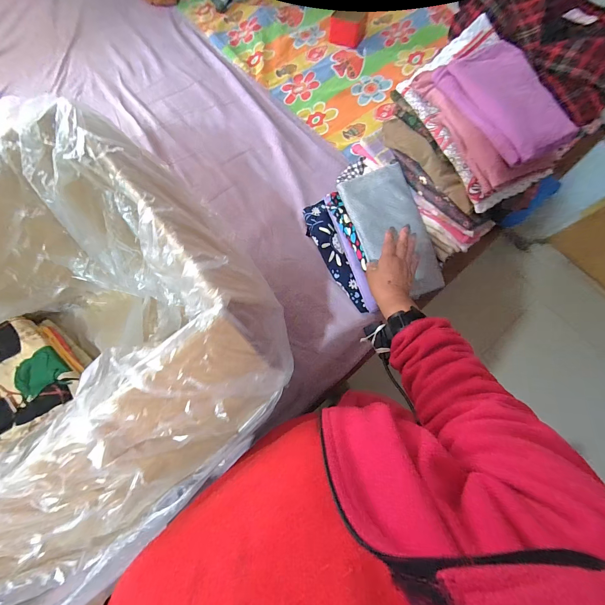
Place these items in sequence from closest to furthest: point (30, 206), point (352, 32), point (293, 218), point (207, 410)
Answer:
point (207, 410), point (30, 206), point (293, 218), point (352, 32)

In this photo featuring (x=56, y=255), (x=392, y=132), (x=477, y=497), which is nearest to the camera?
(x=477, y=497)

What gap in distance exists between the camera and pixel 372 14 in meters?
1.00

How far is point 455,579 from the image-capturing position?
0.13 metres

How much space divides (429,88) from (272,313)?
530 mm

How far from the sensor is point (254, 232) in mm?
749

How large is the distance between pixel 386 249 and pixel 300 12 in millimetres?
1002

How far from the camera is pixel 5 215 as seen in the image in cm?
43.0

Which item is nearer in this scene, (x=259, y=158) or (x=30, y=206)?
(x=30, y=206)

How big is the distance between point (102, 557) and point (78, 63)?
4.279 feet

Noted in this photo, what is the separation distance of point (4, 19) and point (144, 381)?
5.076ft

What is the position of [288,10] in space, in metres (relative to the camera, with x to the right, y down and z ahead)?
(-0.046, -0.999, 0.992)

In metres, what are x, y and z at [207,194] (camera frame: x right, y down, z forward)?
(-0.247, -0.282, 0.760)

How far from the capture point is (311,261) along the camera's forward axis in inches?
28.58

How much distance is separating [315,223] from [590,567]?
0.69m

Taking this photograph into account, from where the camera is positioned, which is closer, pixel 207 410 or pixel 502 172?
pixel 207 410

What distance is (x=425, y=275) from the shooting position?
2.140ft

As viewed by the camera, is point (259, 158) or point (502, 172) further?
point (259, 158)

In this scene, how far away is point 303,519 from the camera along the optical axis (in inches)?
8.77

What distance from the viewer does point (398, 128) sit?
0.64 meters

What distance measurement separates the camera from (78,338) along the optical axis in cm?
65.2

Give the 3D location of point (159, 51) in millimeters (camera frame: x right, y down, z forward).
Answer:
(-455, -797, 921)

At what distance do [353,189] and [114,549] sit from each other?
0.72 meters
